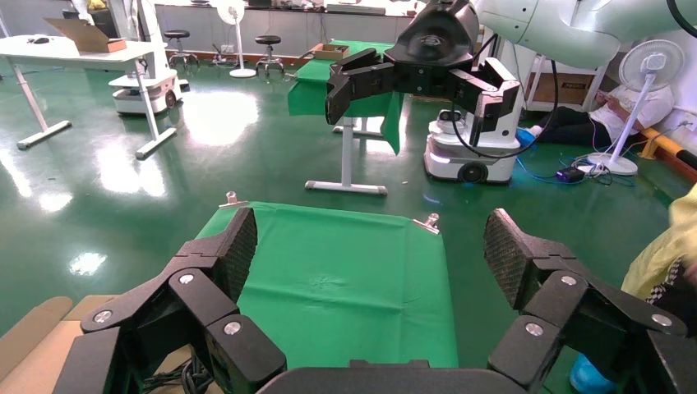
Looking at pixel x=457, y=215 and pixel x=474, y=259, the camera sits closer to pixel x=474, y=259.
Measured from the camera, the farther of pixel x=228, y=174 and pixel x=94, y=102 is pixel x=94, y=102.
From the viewpoint of this photo, pixel x=449, y=219 is 2.12 m away.
